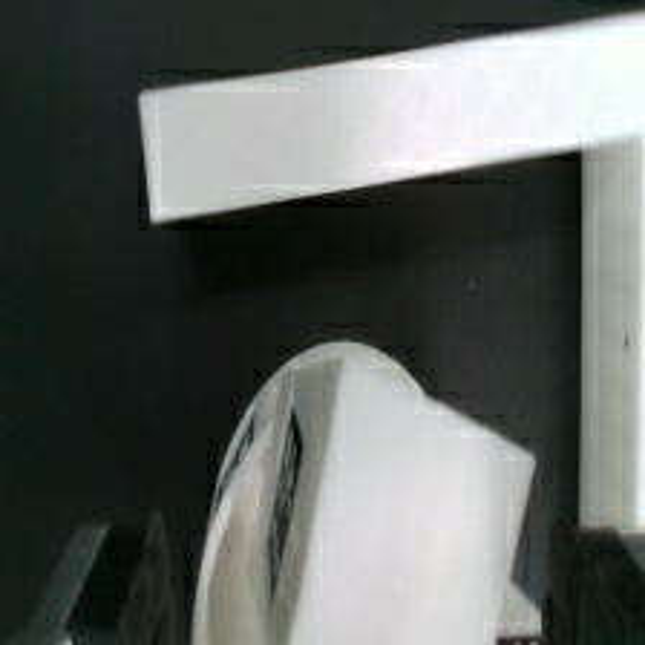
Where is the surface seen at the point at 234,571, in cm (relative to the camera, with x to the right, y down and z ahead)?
(-3.2, 4.9, 15.6)

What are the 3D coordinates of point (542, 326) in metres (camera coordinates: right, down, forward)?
(0.084, 0.002, 0.178)

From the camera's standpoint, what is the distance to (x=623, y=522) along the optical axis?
0.164 m

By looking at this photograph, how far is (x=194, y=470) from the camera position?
0.167m

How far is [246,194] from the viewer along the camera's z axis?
13.0cm

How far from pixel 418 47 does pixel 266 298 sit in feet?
0.243

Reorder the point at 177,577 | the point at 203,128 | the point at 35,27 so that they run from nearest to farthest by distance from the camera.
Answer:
the point at 203,128, the point at 35,27, the point at 177,577

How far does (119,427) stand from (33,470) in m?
0.031

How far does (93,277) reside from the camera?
15.6 cm

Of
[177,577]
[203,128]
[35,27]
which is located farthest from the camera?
[177,577]

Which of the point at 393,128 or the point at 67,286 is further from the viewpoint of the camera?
the point at 67,286

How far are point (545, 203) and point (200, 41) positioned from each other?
0.427ft

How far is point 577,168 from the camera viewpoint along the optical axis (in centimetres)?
17.4

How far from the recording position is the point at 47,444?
16.0cm

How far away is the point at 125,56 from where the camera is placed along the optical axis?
151 millimetres

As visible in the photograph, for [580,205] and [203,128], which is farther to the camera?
[580,205]

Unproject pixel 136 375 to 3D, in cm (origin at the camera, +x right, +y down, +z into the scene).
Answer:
(-6.7, 1.2, 16.1)

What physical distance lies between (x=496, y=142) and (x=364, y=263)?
0.051m

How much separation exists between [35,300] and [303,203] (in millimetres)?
93

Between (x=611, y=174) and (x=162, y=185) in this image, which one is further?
(x=611, y=174)

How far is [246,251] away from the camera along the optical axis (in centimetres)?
16.2

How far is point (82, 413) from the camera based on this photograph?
16.0 centimetres

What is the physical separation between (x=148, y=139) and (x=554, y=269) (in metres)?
0.147
